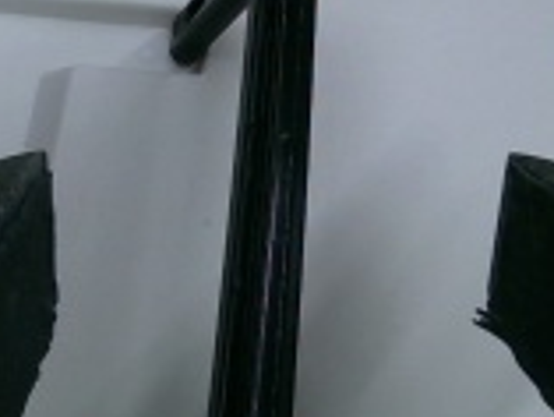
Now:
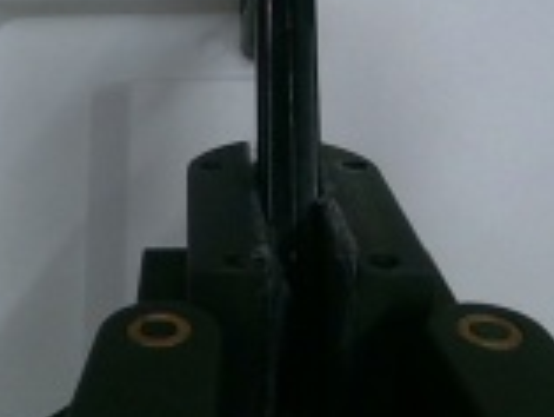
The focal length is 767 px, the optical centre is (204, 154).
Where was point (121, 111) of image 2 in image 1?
[67, 84]
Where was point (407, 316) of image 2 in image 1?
on the gripper
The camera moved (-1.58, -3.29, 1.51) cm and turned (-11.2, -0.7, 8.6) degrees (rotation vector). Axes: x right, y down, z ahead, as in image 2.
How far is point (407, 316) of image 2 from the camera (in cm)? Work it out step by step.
In image 1: it moves with the camera, so can't triangulate
Depth by eye ≈ 7.3 cm
